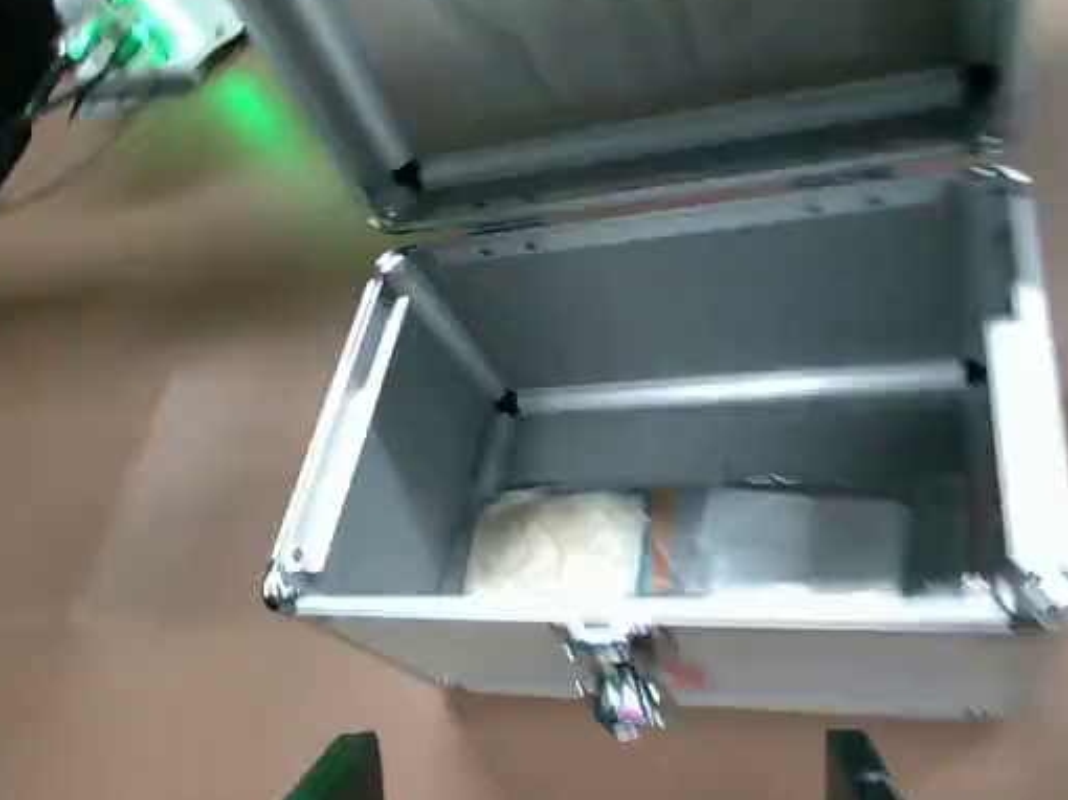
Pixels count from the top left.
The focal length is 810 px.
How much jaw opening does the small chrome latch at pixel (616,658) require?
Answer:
0.026 meters
